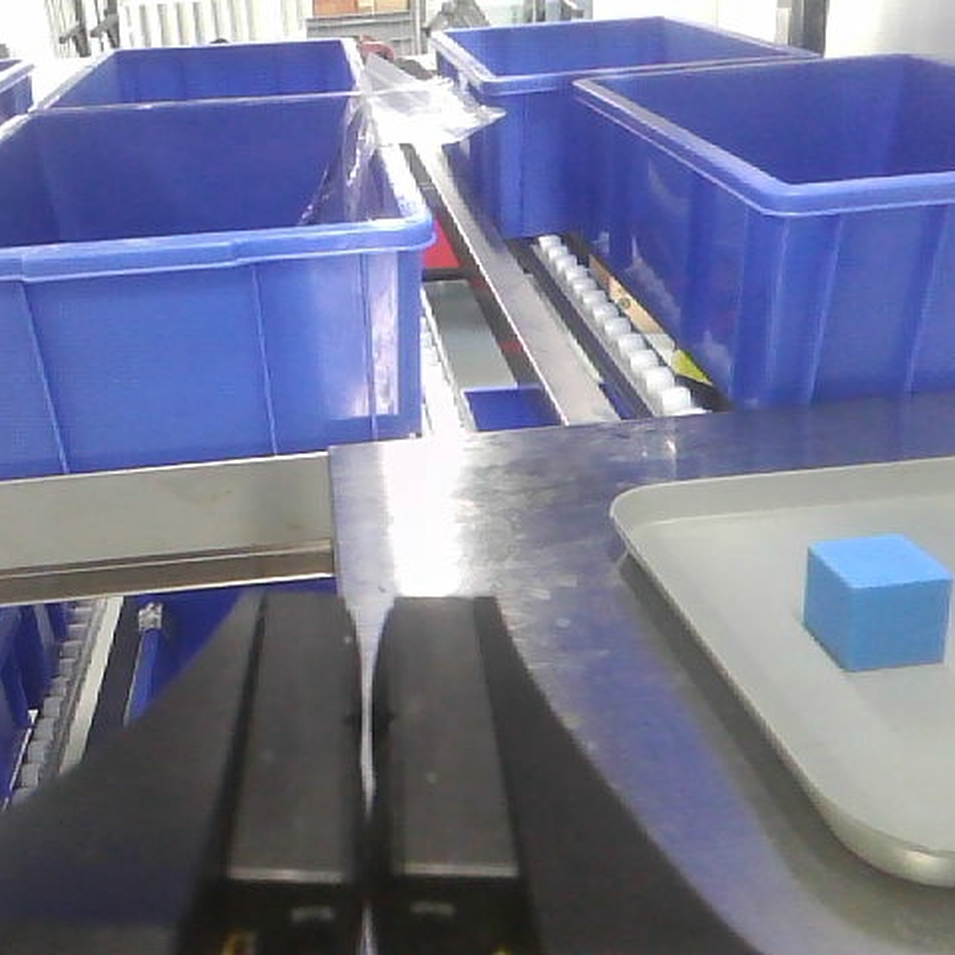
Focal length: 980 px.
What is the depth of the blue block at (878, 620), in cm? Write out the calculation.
Real span ~ 4.8 cm
Edge pixels: (878, 536), (878, 667)
Span in the image = 667 - 536 = 131 px
Distance = focal length * real span / span in the image = 980 * 4.8 / 131 = 35.9 cm
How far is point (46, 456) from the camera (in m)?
0.64
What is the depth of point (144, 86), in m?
1.39
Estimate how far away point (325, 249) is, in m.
0.57
